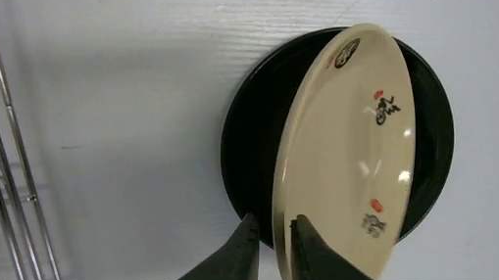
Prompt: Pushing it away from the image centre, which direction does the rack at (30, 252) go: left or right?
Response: left

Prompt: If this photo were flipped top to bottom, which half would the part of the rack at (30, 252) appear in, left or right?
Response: left

